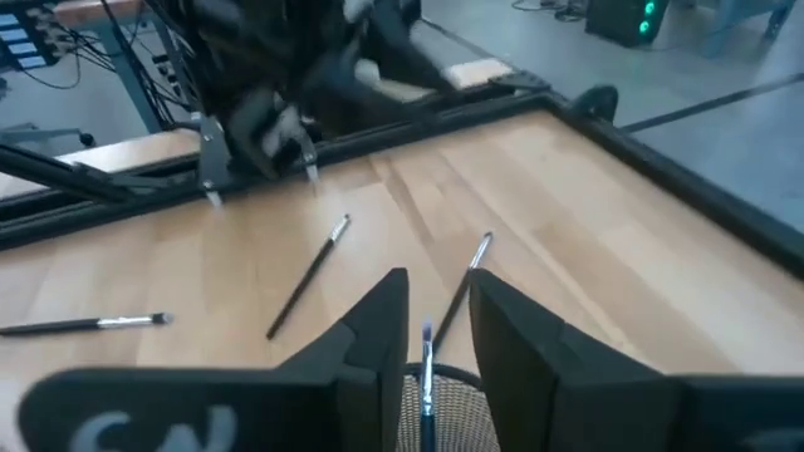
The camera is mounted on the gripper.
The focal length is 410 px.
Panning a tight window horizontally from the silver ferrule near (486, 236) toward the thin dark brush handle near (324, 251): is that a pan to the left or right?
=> left
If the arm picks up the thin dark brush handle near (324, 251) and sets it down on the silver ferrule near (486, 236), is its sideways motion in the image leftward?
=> no
